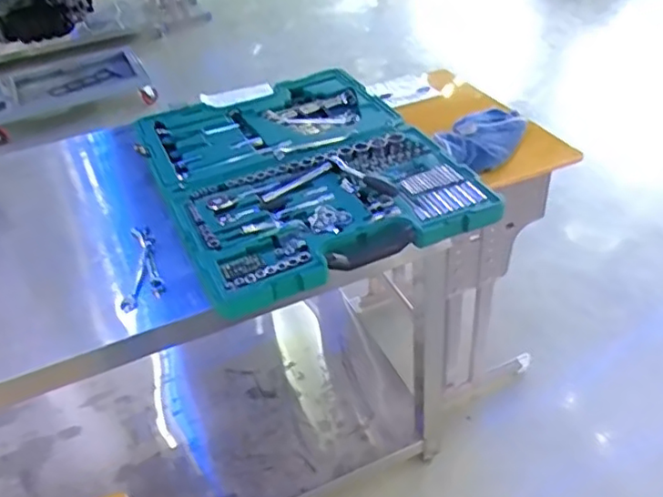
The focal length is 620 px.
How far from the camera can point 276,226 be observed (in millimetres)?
1105

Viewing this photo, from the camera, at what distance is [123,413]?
1.668 metres

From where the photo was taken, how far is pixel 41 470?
152.1cm

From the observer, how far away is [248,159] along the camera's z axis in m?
1.354

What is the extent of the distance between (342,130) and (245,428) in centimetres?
78.7

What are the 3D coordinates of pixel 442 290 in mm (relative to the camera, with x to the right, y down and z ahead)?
(260, 99, 1451)

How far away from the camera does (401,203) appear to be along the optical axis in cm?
109.6

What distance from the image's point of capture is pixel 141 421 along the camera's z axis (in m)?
1.657

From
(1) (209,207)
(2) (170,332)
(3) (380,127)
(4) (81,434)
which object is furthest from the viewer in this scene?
(4) (81,434)

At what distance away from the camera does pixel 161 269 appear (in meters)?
1.132

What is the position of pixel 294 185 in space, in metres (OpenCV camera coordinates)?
(-0.071, -0.122, 1.207)

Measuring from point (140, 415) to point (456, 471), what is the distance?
0.842 metres

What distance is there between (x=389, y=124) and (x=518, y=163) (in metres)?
0.286

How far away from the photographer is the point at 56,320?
1074 millimetres

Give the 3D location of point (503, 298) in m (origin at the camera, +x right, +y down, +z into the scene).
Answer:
(0.552, 0.159, 1.983)

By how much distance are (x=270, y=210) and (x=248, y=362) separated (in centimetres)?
83.5

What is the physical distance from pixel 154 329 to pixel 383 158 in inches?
22.33

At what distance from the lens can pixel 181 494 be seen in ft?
4.849

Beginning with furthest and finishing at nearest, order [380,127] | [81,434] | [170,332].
1. [81,434]
2. [380,127]
3. [170,332]

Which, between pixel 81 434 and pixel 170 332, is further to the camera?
pixel 81 434

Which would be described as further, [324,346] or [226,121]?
[324,346]

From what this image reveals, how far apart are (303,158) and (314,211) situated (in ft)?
0.643

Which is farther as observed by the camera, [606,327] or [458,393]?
[606,327]
